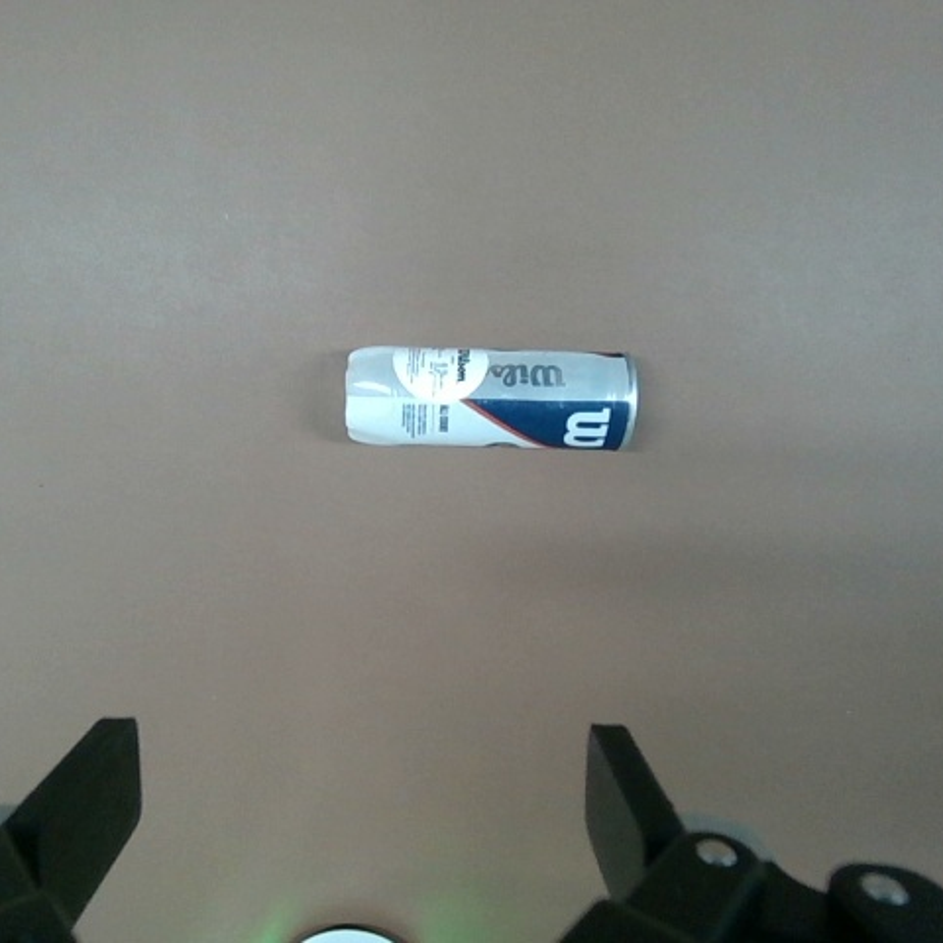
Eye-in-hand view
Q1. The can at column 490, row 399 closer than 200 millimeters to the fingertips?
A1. No.

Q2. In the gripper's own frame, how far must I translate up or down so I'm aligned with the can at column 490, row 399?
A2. 86 millimeters up.

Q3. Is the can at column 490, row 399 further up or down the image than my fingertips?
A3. Up.

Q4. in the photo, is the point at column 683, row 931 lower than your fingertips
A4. Yes.

